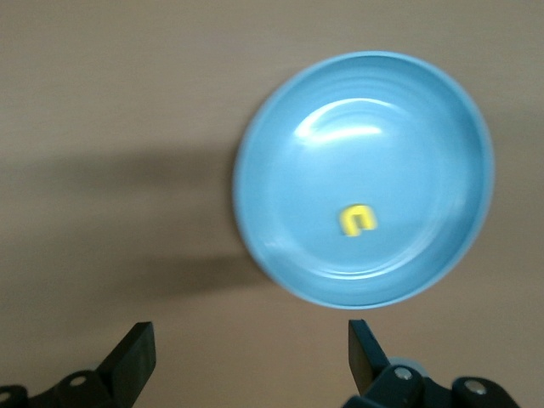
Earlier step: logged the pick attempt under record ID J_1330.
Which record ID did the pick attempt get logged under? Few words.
Record ID J_1330
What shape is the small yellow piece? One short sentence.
It's shaped like an arch, similar to a lowercase n.
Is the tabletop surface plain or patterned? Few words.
Plain, no obvious pattern
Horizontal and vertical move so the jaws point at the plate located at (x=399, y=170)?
11.5 cm to the right, 7.6 cm up
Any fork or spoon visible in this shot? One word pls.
No
